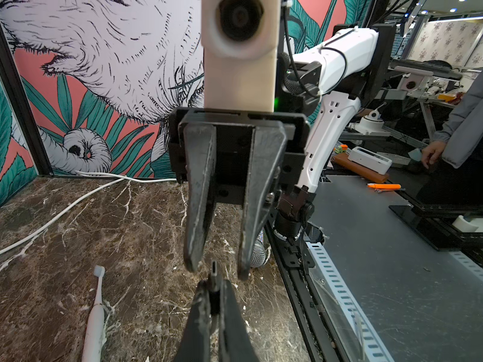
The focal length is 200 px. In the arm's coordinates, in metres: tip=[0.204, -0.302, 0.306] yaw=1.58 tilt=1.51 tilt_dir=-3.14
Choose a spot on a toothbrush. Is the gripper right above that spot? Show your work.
Toothbrush: at (93, 336)
Going straight down, the gripper lands: below the picture
Offset right in the picture: about -0.181 m
Offset up in the picture: about 0.097 m
Picture right, in the arm's axes = (cos(yaw), sin(yaw)) = (cos(1.58), sin(1.58)) = (-0.009, 1.000)
Picture up, in the arm's axes = (-sin(yaw), cos(yaw)) = (-1.000, -0.009)
Move = offset right * picture right + offset up * picture up = -0.181 * (-0.009, 1.000) + 0.097 * (-1.000, -0.009) = (-0.095, -0.182) m
Goal = tip + move = (0.204, -0.302) + (-0.095, -0.182) = (0.109, -0.484) m
Length of the move = sqrt((-0.095)^2 + (-0.182)^2) = 0.205 m
Lined up (within 0.02 m)? 0.205 >= 0.02, so no
